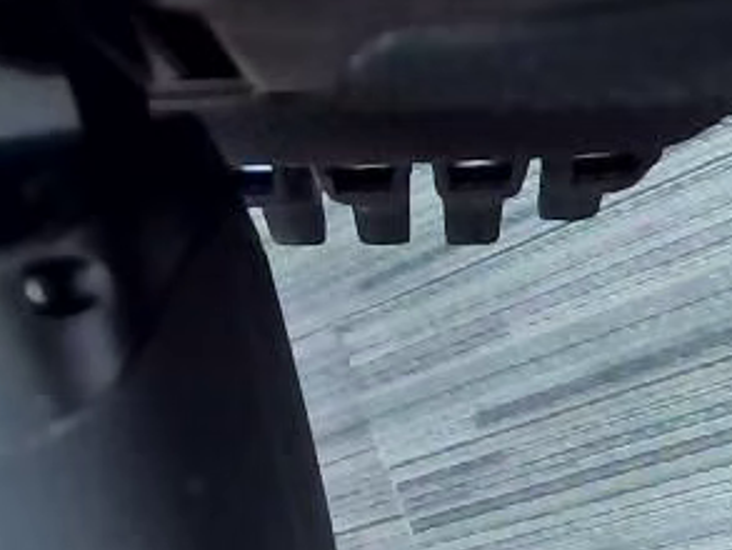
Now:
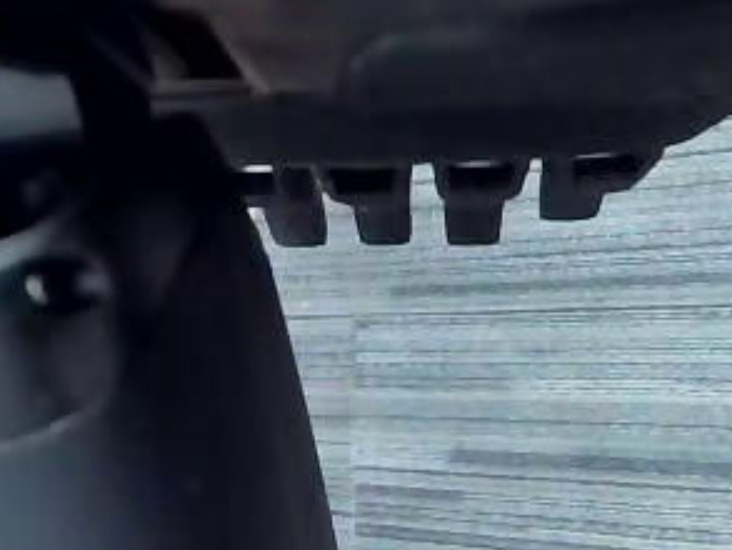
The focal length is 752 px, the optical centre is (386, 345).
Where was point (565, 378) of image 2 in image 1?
[558, 304]
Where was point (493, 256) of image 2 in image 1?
hidden
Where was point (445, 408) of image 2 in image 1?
[455, 377]
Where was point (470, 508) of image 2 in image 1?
[515, 463]
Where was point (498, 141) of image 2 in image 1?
on the gripper
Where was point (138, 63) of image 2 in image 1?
on the gripper
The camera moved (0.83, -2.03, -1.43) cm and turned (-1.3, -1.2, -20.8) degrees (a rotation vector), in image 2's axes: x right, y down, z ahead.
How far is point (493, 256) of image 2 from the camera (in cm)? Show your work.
In image 1: hidden, so can't triangulate
Estimated depth ≈ 64.5 cm
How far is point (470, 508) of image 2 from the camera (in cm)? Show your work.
In image 1: (515, 463)
Lens distortion: small
With the camera's turn undone = (515, 463) rotated by (1.3, 1.2, 20.8) degrees = (483, 487)
Parallax in y = 487 - 508 = -21 px
Pixels from centre = 487 - 345 = 142 px
Depth = (focal length · move down - pixels from centre · move ahead) / parallax = (752 · (-2.03) - 142 · (-1.43)) / (-21) = (-1526.56 - (-203.06)) / (-21) = -1323.5 / (-21) = 63.0 cm
